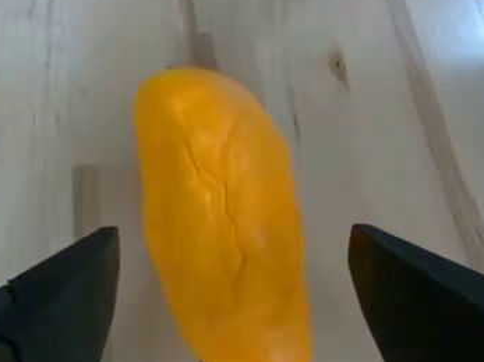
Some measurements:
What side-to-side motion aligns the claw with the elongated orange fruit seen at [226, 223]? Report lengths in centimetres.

0.4 cm left

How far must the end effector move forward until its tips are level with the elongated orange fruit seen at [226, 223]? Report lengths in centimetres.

2.8 cm

